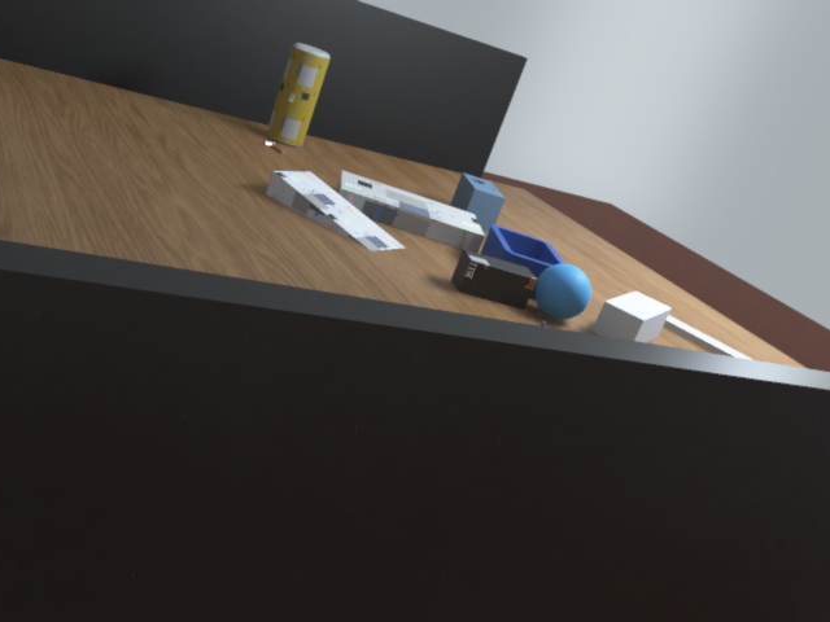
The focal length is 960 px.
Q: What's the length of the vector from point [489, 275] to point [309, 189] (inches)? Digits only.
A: 9
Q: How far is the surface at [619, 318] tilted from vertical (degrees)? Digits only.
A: 1
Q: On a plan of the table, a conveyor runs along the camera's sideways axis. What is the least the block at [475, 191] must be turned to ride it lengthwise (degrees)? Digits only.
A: 81
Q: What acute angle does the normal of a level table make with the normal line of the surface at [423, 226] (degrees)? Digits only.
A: 90
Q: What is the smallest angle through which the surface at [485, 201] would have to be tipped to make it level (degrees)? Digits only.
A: 89
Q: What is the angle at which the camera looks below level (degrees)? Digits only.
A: 18
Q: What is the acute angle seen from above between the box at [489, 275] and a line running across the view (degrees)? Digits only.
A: 12
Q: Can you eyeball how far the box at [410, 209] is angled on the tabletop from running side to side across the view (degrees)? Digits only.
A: 4
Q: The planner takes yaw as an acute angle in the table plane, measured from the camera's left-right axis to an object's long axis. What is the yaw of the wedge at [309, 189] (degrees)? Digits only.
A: 33
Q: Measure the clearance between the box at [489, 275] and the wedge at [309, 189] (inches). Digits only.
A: 3
